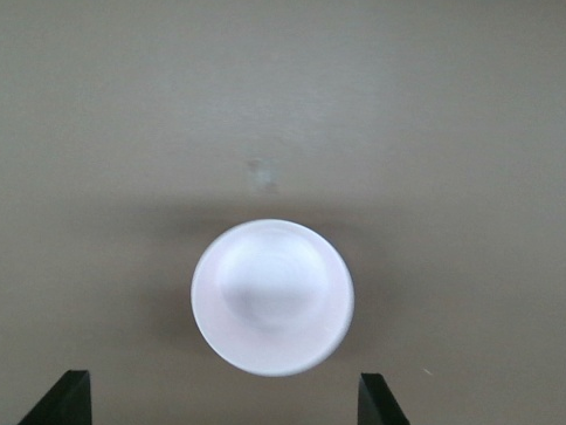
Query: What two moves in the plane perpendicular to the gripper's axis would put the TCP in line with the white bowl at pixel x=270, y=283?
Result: Right: 0.023 meters and down: 0.021 meters.
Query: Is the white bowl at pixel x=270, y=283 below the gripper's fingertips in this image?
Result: No.
